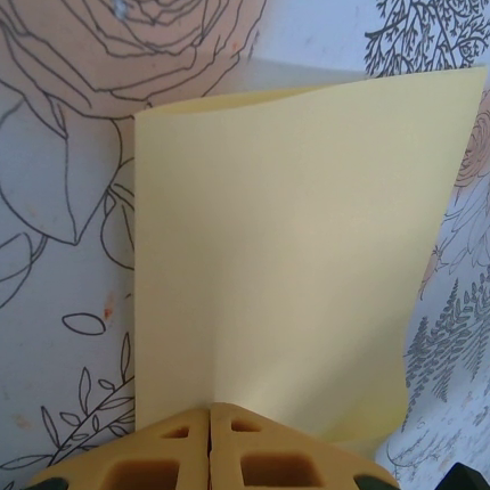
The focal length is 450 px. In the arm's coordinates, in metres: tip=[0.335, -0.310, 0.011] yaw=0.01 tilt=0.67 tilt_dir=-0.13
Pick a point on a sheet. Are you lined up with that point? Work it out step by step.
Sheet: pixel (296, 238)
Going straight down, the gripper lands at: (205, 423)
Error right in the image ~ 0.021 m
Error up in the image ~ 0.038 m
Image right, in the arm's axes = (cos(yaw), sin(yaw)) = (cos(0.01), sin(0.01)) = (1.000, 0.010)
Image up, in the arm's axes = (-sin(yaw), cos(yaw)) = (-0.010, 1.000)
Move = error right * image right + error up * image up = 0.021 * (1.000, 0.010) + 0.038 * (-0.010, 1.000) = (0.021, 0.038) m
Target = tip + move = (0.335, -0.310) + (0.021, 0.038) = (0.356, -0.272) m
Length of the move = sqrt(0.021**2 + 0.038**2) = 0.043 m
Lined up (within 0.02 m)? 0.043 >= 0.02, so no
